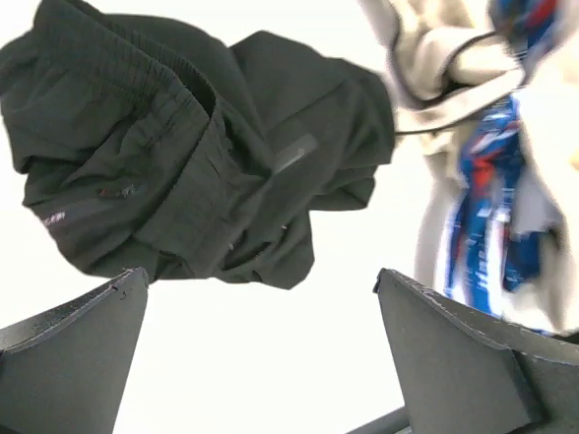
**Question:** What is the lateral distance, with direction, from the gripper tips to the cloth at (x=196, y=148)? No need to be exact. Don't use digits.
**Answer:** five centimetres left

**Question:** Distance from the jaw tips to the cloth at (x=196, y=148) along the approach axis? No need to be exact. Don't use digits.
**Answer:** twelve centimetres

